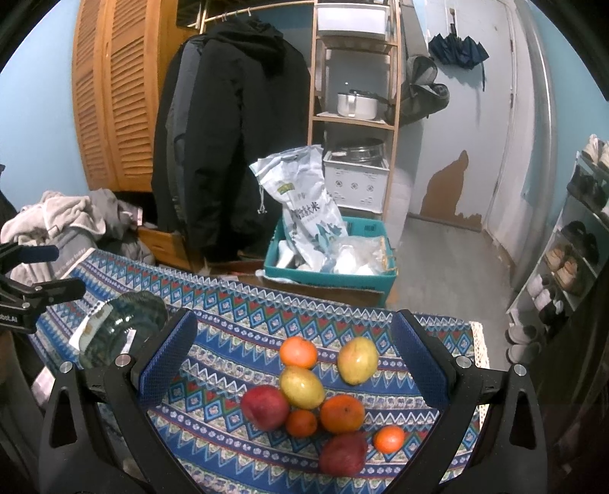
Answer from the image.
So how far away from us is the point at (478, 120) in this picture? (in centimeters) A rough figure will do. The camera is 102 cm from the point at (478, 120).
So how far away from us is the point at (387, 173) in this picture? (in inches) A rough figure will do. The point at (387, 173) sits about 27 in away.
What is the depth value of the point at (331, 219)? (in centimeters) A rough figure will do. Close to 72 cm.
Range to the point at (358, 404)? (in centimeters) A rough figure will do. 28 cm.
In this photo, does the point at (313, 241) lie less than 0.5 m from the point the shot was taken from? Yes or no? No
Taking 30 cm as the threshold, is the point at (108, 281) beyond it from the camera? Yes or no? Yes
